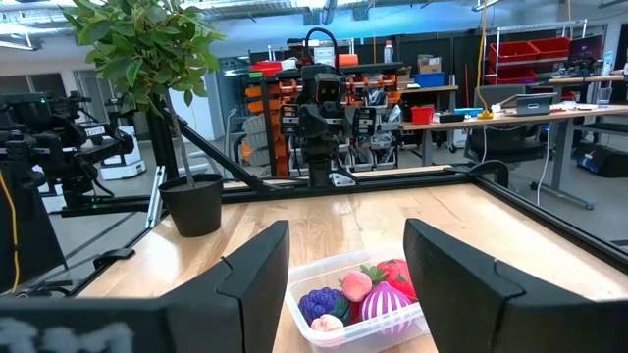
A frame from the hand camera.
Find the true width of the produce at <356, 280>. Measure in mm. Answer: 29
